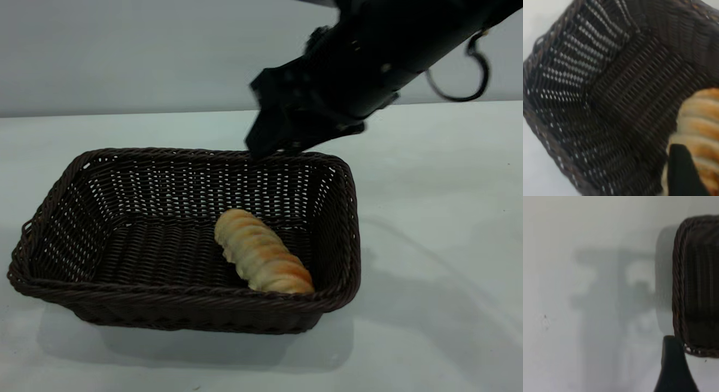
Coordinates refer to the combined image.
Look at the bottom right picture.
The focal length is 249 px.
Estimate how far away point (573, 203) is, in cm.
42.8
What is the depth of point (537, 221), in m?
0.43
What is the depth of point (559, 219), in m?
0.43
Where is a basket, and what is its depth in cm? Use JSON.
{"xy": [714, 277], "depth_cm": 42.4}
